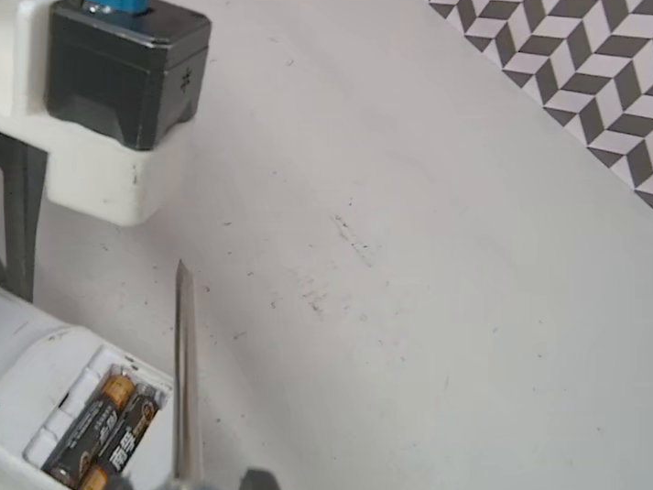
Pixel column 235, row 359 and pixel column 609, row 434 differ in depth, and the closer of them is pixel column 235, row 359.
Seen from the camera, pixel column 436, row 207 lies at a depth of 468 mm.
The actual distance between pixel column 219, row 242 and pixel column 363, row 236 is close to 101 mm.
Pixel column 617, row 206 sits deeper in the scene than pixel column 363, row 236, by 154 mm.
